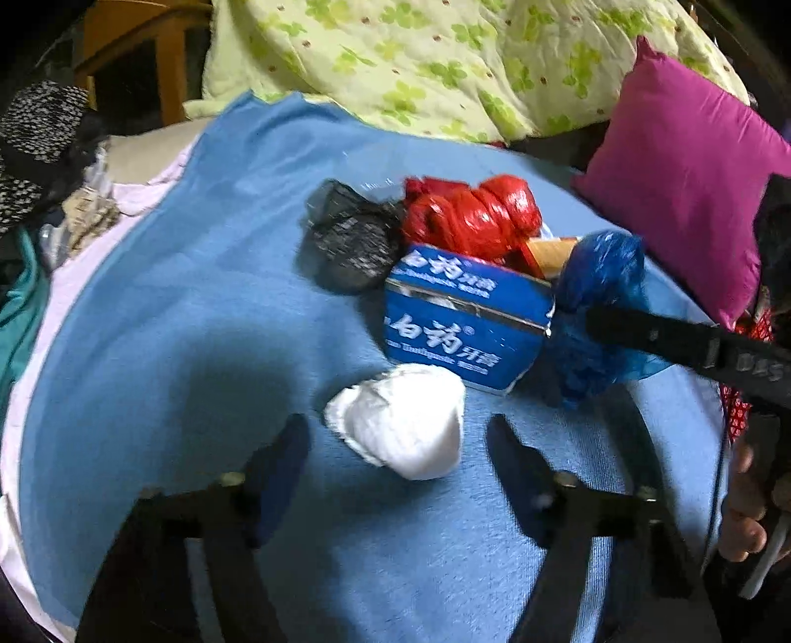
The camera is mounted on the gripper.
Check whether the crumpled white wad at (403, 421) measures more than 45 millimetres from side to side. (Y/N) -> Y
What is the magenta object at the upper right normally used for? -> It is a pillow, used for resting or supporting the head or body.
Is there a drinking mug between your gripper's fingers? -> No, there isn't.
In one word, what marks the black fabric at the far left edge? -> Spots
